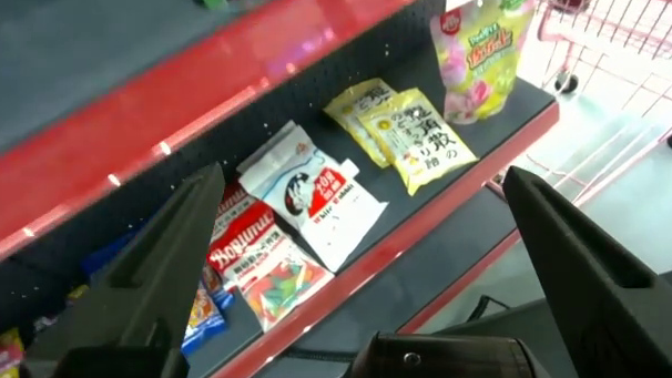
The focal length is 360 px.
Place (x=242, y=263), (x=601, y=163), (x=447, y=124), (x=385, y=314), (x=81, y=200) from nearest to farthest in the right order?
1. (x=81, y=200)
2. (x=242, y=263)
3. (x=447, y=124)
4. (x=385, y=314)
5. (x=601, y=163)

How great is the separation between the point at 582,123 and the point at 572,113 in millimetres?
48

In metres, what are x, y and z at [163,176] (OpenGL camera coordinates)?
(-0.290, 0.020, -0.615)

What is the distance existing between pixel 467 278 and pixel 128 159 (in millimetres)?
917

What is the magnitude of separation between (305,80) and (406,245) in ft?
1.136

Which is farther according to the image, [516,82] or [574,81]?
[574,81]

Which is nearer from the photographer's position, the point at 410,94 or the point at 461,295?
the point at 410,94

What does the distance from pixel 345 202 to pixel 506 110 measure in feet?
1.150

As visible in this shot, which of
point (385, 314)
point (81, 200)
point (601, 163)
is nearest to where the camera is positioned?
point (81, 200)

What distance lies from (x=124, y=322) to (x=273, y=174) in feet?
1.805

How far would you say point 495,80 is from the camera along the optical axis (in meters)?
0.618

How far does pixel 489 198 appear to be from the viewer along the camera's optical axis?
1023mm

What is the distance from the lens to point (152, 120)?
0.670ft

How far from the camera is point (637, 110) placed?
1.139 m

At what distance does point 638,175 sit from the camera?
1.079 meters

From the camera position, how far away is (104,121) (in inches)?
7.63

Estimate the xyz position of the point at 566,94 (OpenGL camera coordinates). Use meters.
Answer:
(0.774, 0.317, -1.223)

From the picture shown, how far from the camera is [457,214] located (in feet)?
3.321

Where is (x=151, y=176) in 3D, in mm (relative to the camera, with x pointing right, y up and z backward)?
(-302, 20, -600)

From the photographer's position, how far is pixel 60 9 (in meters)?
0.261

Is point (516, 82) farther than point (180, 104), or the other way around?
point (516, 82)

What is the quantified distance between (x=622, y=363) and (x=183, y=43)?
222 mm

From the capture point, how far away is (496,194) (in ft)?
3.361
